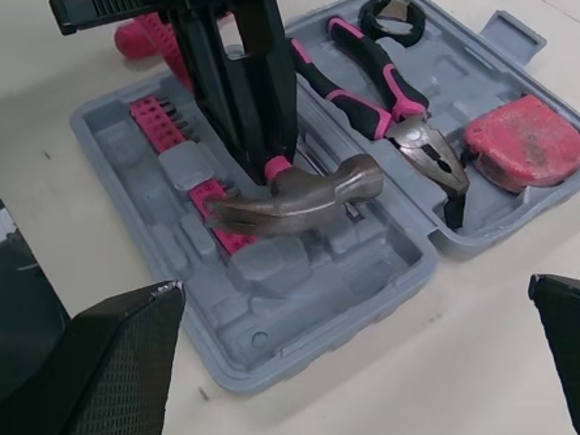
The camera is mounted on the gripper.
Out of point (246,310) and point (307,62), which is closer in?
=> point (246,310)
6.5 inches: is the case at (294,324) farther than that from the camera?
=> Yes
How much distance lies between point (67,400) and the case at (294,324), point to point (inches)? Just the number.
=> 7.5
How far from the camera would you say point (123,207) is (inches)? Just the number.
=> 10.9
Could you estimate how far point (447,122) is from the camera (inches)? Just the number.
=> 12.3
